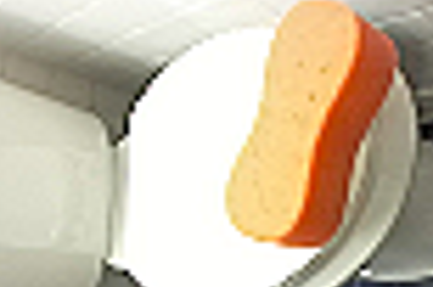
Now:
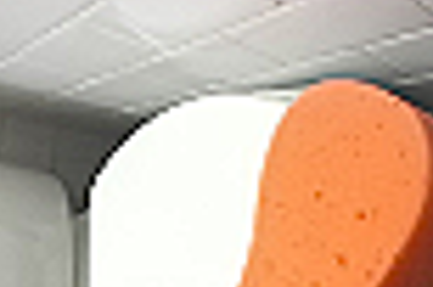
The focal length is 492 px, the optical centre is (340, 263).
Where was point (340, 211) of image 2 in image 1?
[310, 69]
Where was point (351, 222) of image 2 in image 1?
[316, 75]
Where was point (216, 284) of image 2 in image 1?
[231, 160]
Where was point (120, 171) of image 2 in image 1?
[157, 98]
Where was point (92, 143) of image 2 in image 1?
[119, 95]
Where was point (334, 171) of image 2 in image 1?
[308, 49]
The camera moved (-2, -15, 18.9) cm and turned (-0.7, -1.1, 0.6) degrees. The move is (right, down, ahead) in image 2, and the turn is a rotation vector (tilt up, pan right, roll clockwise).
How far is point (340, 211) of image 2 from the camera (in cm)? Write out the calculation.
In image 1: (310, 69)
Lens distortion: small
With the camera's turn undone = (310, 69) rotated by (0.7, 1.1, -0.6) degrees = (317, 63)
Disparity in y = 63 - 211 = -148 px
Pixels from centre = 63 - 263 = -200 px
Depth = (focal length * move down - pixels from centre * move ahead) / disparity = (492 * (-15) - (-200) * 18.9) / (-148) = (-7380 - (-3780)) / (-148) = -3600 / (-148) = 24.3 cm
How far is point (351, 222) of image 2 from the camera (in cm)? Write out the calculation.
In image 1: (316, 75)
Lens distortion: small
With the camera's turn undone = (316, 75) rotated by (0.7, 1.1, -0.6) degrees = (323, 68)
Disparity in y = 68 - 222 = -154 px
Pixels from centre = 68 - 263 = -195 px
Depth = (focal length * move down - pixels from centre * move ahead) / disparity = (492 * (-15) - (-195) * 18.9) / (-154) = (-7380 - (-3685.5)) / (-154) = -3694.5 / (-154) = 24.0 cm
